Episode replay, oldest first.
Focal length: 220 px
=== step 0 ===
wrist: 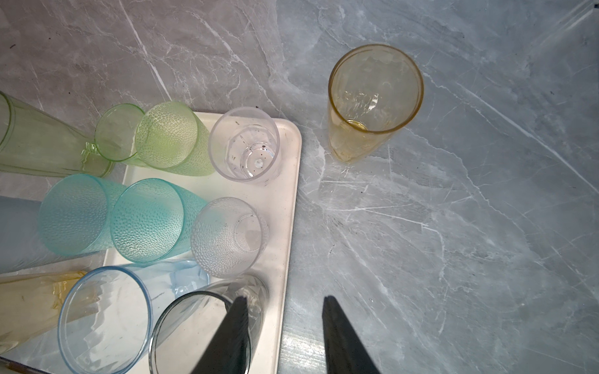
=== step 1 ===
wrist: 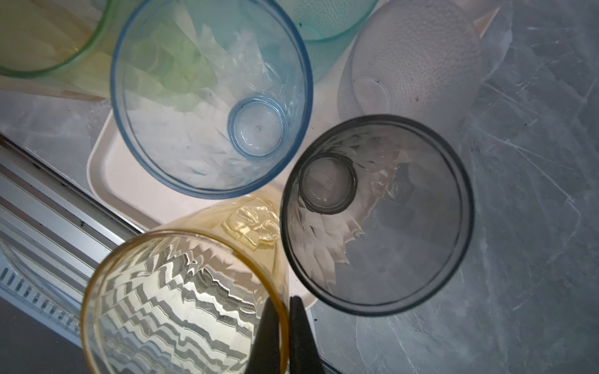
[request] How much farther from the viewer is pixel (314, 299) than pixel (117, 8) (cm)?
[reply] 16.1 centimetres
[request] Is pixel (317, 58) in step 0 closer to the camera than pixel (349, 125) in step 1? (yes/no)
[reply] No
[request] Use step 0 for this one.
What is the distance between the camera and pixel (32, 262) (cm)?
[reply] 24.2 centimetres
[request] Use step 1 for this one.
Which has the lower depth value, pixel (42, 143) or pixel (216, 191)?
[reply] Pixel (216, 191)
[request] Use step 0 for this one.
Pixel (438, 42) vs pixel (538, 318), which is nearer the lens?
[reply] Pixel (538, 318)
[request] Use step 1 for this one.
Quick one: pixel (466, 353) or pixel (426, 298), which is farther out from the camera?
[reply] Pixel (466, 353)
